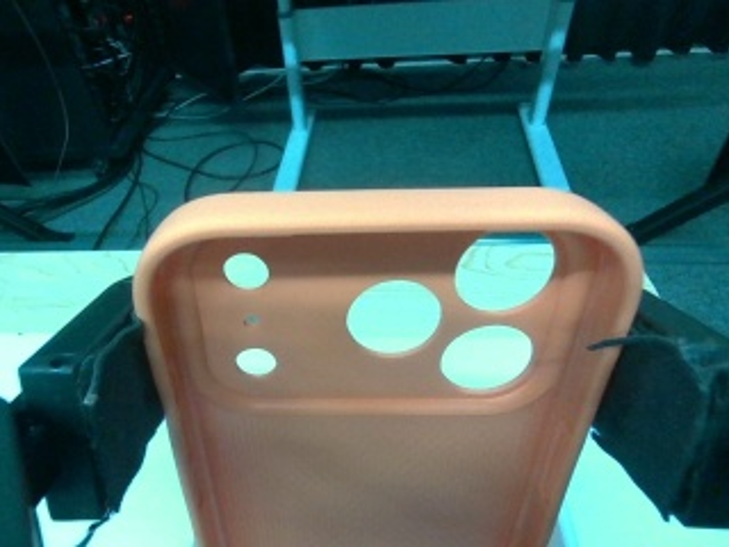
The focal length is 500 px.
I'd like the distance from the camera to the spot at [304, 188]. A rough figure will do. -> Approximately 147 cm.
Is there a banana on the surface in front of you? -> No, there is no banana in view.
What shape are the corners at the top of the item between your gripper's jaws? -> The top corners are rounded.
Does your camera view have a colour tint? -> Yes, much of the image has a teal, blue-green tint.
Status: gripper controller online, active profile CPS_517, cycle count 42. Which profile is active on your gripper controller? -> The active profile is CPS_517.
